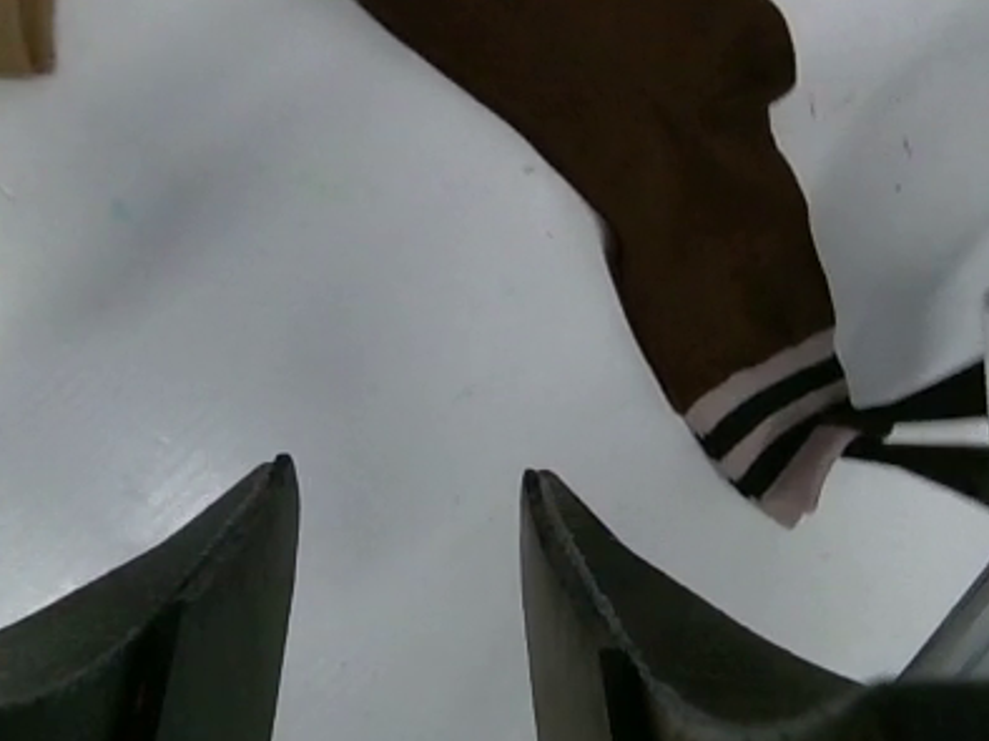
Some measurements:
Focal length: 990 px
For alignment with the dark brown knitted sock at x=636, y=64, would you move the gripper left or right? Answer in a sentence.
The side of the gripper that the dark brown knitted sock at x=636, y=64 is on is the right.
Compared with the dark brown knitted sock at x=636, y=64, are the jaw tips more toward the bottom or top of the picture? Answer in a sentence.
The jaw tips are nearer the bottom of the picture than the dark brown knitted sock at x=636, y=64.
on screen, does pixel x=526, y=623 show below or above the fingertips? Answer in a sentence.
Pixel x=526, y=623 appears below the fingertips in the shot.
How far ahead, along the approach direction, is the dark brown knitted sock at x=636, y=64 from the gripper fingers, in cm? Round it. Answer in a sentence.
To be level with the dark brown knitted sock at x=636, y=64, the gripper must still advance 21 cm.
